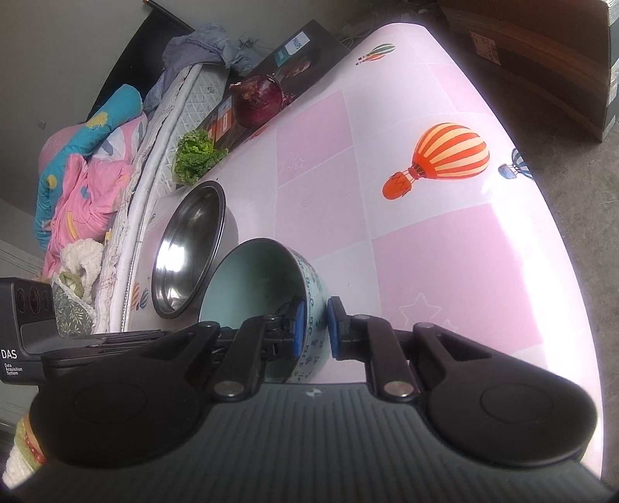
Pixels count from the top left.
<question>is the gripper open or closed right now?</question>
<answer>it's mostly closed, with just a narrow gap between its blue tips.</answer>
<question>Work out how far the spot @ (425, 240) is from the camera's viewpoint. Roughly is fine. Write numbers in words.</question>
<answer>eighteen centimetres</answer>
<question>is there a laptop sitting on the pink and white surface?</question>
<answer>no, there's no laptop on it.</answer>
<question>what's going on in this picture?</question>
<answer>a black gripper with blue tips is at the rim of a light green bowl on a pink and white surface printed with hot air balloons, with a shiny metal bowl, some leafy greens and a dark red round item nearby, and piled fabrics and cardboard boxes in the background.</answer>
